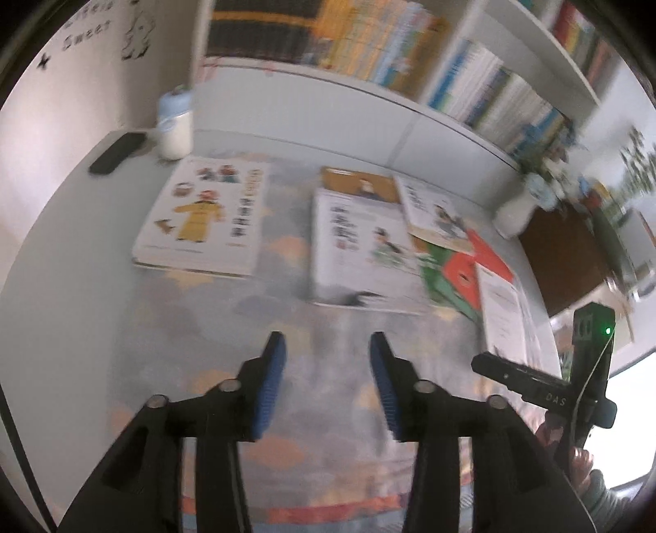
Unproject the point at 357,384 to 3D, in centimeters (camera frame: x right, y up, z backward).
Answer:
(3.8, -12.9, -27.1)

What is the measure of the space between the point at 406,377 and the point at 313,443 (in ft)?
0.665

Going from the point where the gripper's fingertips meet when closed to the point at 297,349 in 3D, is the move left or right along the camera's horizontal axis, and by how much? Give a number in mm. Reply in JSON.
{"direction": "left", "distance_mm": 31}

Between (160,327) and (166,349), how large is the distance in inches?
1.08

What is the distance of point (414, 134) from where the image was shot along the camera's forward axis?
0.488m

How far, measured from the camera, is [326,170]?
18.75 inches

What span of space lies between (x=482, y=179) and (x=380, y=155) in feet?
1.000

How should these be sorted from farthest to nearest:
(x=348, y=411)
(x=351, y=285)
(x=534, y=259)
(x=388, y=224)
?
(x=534, y=259)
(x=388, y=224)
(x=351, y=285)
(x=348, y=411)

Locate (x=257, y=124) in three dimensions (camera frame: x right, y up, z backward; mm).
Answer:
(-149, 328, -474)

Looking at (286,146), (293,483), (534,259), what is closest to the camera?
(293,483)

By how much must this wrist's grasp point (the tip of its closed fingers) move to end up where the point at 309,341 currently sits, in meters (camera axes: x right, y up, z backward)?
(-0.018, -0.043, -0.153)

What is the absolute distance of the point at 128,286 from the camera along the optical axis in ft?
0.803

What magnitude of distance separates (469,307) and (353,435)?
284 millimetres

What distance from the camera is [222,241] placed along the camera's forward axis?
0.295 meters

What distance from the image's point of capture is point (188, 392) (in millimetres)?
212

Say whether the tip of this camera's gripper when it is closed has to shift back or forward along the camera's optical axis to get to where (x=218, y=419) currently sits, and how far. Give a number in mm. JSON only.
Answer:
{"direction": "back", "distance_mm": 69}

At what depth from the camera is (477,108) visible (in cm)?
44.5

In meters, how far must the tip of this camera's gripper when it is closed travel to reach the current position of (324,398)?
0.158

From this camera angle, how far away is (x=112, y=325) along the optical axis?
8.44 inches

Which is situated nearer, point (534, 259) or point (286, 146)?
point (286, 146)

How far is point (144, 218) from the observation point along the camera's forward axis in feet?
1.014

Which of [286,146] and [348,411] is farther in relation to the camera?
[286,146]

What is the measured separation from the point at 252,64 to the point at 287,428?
1.935ft

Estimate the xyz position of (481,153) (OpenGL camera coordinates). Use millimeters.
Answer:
(398, 307, -501)

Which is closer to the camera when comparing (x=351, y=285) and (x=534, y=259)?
(x=351, y=285)

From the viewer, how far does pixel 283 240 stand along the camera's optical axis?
34.9cm

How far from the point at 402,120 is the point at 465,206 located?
29.6cm
